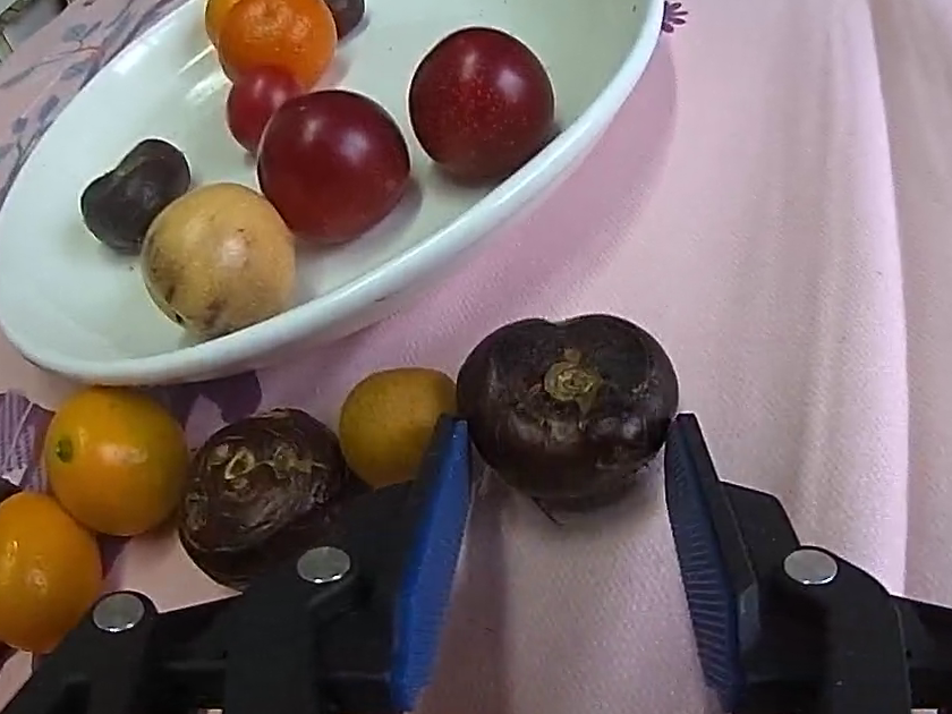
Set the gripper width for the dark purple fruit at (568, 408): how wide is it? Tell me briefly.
To fit around the dark purple fruit at (568, 408), the fingers should spread 3.6 cm.
